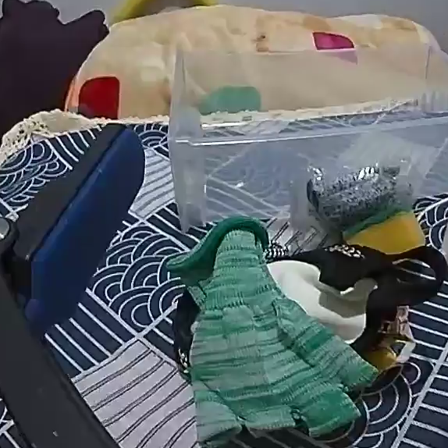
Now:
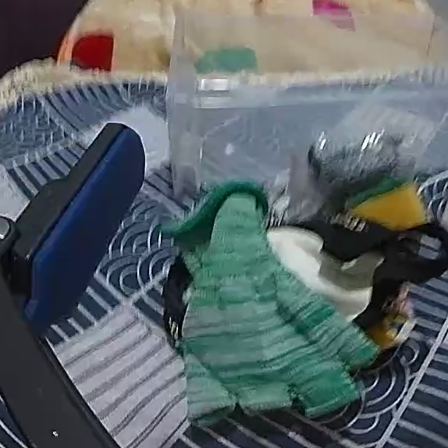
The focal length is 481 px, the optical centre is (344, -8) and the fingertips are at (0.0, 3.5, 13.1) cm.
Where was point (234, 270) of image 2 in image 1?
[236, 300]
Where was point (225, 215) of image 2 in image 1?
[227, 248]
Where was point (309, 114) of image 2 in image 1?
[309, 148]
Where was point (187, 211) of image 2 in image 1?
[192, 247]
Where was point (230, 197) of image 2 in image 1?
[231, 232]
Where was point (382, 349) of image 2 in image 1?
[382, 370]
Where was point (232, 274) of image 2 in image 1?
[234, 303]
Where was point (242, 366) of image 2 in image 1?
[246, 390]
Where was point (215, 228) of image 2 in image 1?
[218, 261]
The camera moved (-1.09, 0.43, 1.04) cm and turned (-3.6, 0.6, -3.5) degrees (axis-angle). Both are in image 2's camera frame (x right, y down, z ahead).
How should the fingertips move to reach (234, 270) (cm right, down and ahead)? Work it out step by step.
Same point in image 1: (236, 300)
Lens distortion: too large to triangulate
Depth by eye ≈ 17.4 cm
Right of the camera ≈ -4.6 cm
Down from the camera ≈ 11.7 cm
From the fingertips = (right, down, depth) − fingertips = (-4.6, 11.7, 17.4) − (0.0, 3.5, 13.1) = (-4.6, 8.2, 4.3) cm
Between the fingers? no
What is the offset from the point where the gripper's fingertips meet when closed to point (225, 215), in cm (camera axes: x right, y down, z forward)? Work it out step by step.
Same point in image 1: (227, 248)
Lens distortion: too large to triangulate
Depth by eye ≈ 19.6 cm
Right of the camera ≈ -5.4 cm
Down from the camera ≈ 10.1 cm
From the fingertips = (right, down, depth) − fingertips = (-5.4, 10.1, 19.6) − (0.0, 3.5, 13.1) = (-5.4, 6.6, 6.5) cm
Between the fingers? no
